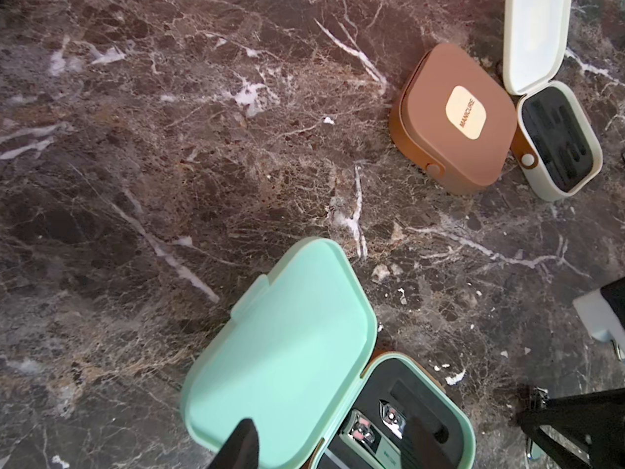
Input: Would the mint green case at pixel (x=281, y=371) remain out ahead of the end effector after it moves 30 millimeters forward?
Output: Yes
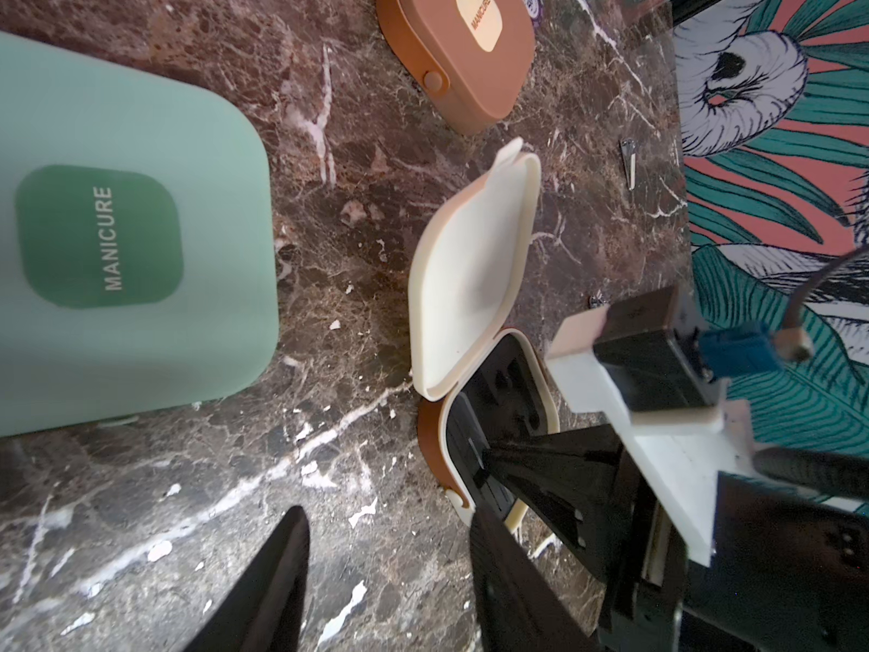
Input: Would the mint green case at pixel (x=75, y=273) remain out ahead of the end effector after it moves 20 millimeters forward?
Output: Yes
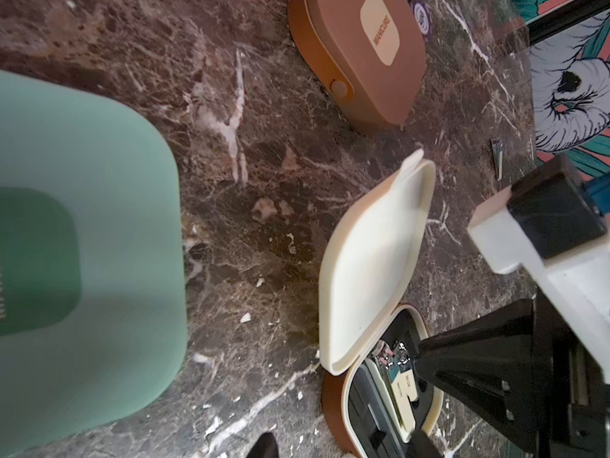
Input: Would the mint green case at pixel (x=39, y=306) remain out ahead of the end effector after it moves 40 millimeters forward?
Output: No
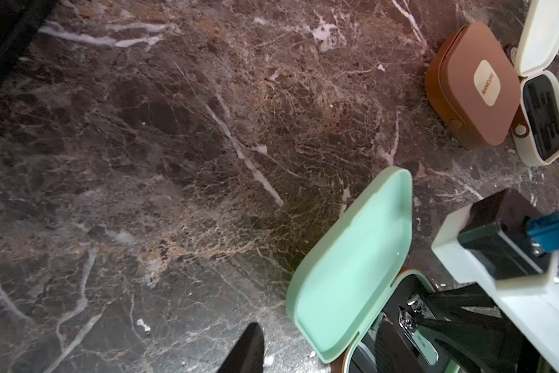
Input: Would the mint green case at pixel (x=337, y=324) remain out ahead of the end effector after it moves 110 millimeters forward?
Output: No
